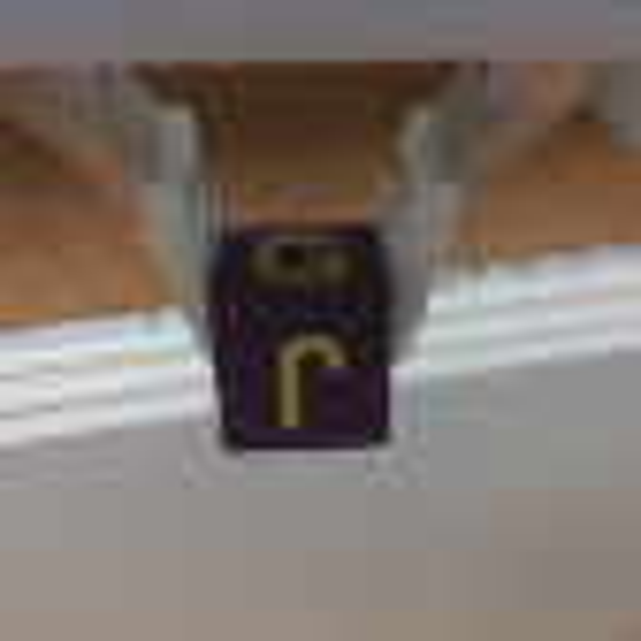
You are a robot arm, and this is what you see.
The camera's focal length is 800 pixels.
Operator: Tell me the distance from the camera to point [606, 125].
[1] 46 centimeters
[2] 15 centimeters
[3] 9 centimeters
[4] 27 centimeters
Robot: 1
Operator: Give the depth of point [484, 599] relative to the camera.
[1] 21 centimeters
[2] 194 centimeters
[3] 93 centimeters
[4] 44 centimeters
Robot: 4
Operator: Along the viewing direction, how far away is point [537, 515]?
[1] 26 centimeters
[2] 41 centimeters
[3] 65 centimeters
[4] 17 centimeters
Robot: 2
Operator: Give an estimate of the distance between point [484, 415] and point [339, 202].
[1] 8 centimeters
[2] 12 centimeters
[3] 3 centimeters
[4] 5 centimeters
Robot: 2
Operator: Distance of point [522, 278] from the lens?
[1] 65 centimeters
[2] 37 centimeters
[3] 202 centimeters
[4] 115 centimeters
Robot: 2
Operator: What is the true 3D distance from point [125, 499] to point [522, 278]?
[1] 10 centimeters
[2] 20 centimeters
Robot: 2
Operator: how far is it point [537, 515] to point [606, 125]
[1] 22 centimeters
[2] 6 centimeters
[3] 11 centimeters
Robot: 1
